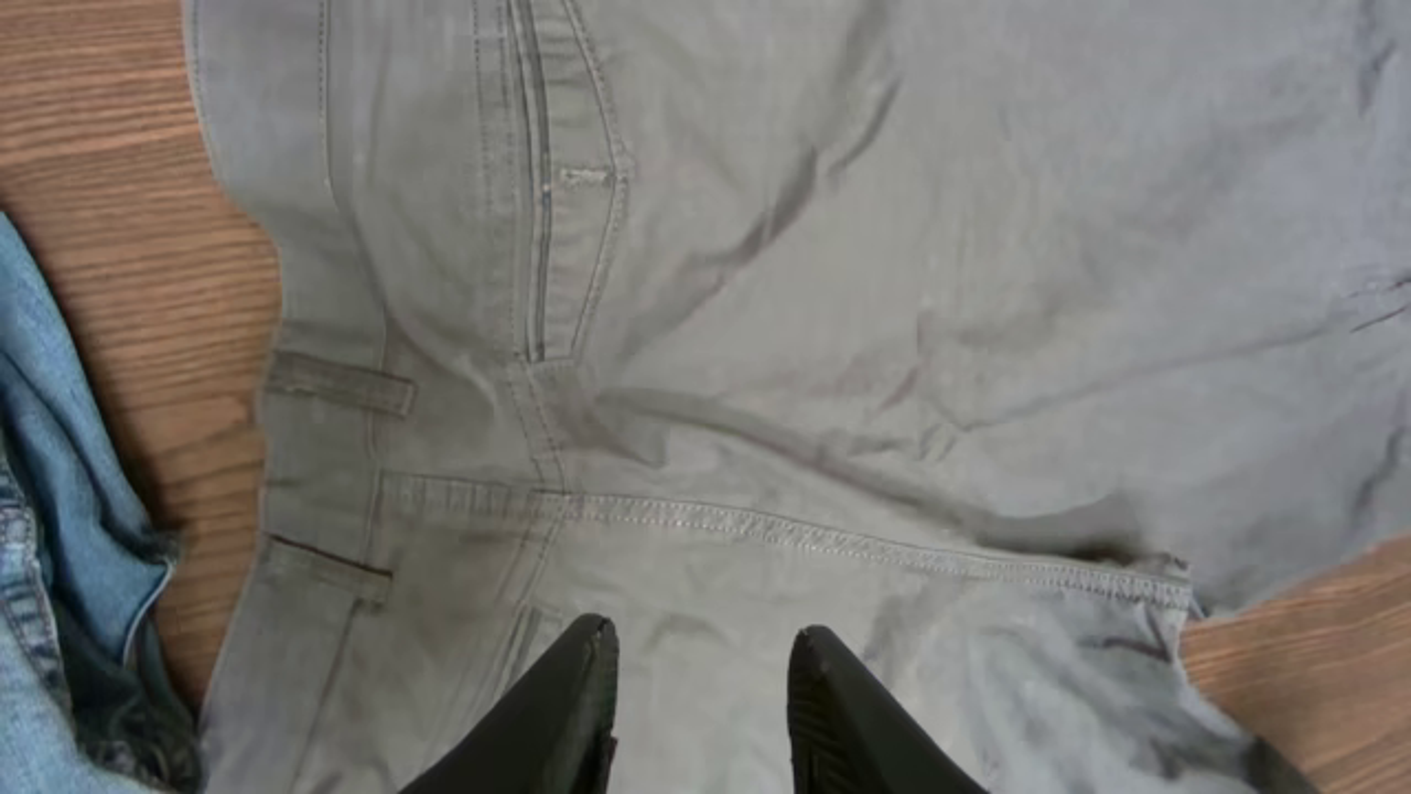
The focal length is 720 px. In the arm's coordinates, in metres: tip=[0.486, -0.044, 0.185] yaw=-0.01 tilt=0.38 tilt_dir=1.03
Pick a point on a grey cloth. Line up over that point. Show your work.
Grey cloth: at (834, 309)
Where the gripper would land: (610, 421)
Gap right in the image ~ 0.092 m
Gap up in the image ~ 0.044 m
Image right, in the arm's axes = (cos(yaw), sin(yaw)) = (cos(-0.01), sin(-0.01)) = (1.000, -0.010)
Image up, in the arm's axes = (-sin(yaw), cos(yaw)) = (0.010, 1.000)
Move = gap right * image right + gap up * image up = 0.092 * (1.000, -0.010) + 0.044 * (0.010, 1.000) = (0.092, 0.043) m
Goal = tip + move = (0.486, -0.044) + (0.092, 0.043) = (0.578, -0.001) m
Length of the move = sqrt(0.092**2 + 0.043**2) = 0.102 m
Lined up already (within 0.02 m)? 0.102 >= 0.02, so no
